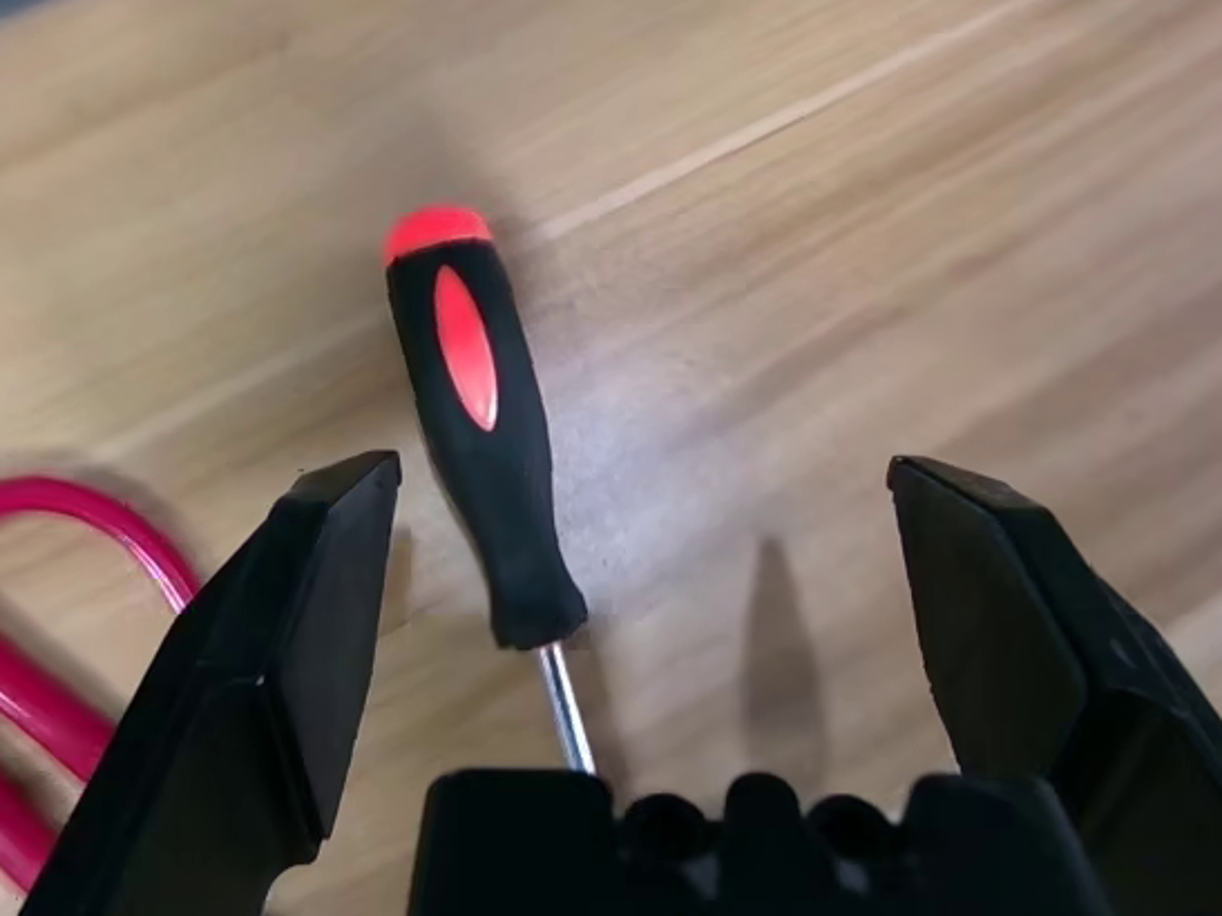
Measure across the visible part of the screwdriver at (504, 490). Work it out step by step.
Real size ~ 1.9 cm
Endpoints: (452, 504), (549, 479)
Apparent size = sqrt((549 - 452)**2 + (504 - 479)**2) = 100 px
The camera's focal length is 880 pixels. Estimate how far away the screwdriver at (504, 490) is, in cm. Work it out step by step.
Depth = focal length * real size / apparent size = 880 * 1.9 / 100 = 16.7 cm
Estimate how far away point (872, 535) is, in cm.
18.0
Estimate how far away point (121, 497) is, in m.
0.175
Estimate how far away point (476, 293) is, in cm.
16.3
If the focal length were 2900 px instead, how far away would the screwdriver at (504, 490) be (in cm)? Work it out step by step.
Depth = focal length * real size / apparent size = 2900 * 1.9 / 100 = 55.1 cm
